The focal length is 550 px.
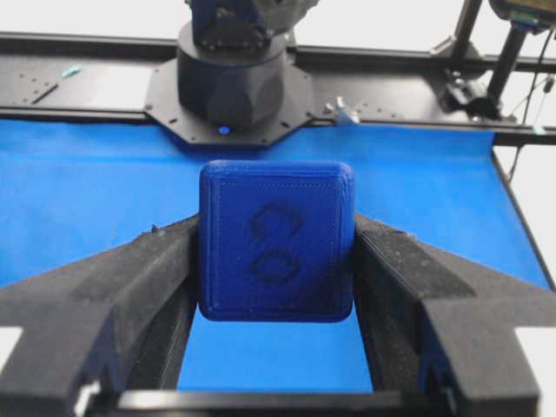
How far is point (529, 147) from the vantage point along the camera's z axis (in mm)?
655

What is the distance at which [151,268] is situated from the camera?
0.365 ft

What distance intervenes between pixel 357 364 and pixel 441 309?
386mm

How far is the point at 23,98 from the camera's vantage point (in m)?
0.66

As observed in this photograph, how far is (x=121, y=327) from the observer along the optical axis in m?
0.09

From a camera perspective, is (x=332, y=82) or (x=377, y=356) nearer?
(x=377, y=356)

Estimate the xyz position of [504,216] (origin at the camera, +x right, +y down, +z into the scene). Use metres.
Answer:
(0.246, 0.013, 0.576)

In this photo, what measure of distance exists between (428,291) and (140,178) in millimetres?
512

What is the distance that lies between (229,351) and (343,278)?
0.34 meters

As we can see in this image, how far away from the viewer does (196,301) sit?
0.15 metres

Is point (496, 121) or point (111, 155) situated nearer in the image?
point (111, 155)

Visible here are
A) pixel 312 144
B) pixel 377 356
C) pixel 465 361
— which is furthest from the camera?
pixel 312 144

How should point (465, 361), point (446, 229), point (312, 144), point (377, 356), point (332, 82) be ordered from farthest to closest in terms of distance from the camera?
point (332, 82), point (312, 144), point (446, 229), point (377, 356), point (465, 361)

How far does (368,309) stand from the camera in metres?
0.14

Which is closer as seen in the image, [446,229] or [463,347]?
[463,347]

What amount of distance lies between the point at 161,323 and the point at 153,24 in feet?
2.43

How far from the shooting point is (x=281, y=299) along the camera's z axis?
14.0 centimetres

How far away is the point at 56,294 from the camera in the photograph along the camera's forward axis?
3.79 inches

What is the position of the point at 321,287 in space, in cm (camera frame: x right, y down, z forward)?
(1.3, 2.1, 13.9)

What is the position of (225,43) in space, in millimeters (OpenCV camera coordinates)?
(-46, -169, 578)

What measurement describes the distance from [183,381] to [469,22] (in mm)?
576

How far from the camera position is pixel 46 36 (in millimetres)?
729

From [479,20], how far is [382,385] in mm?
813
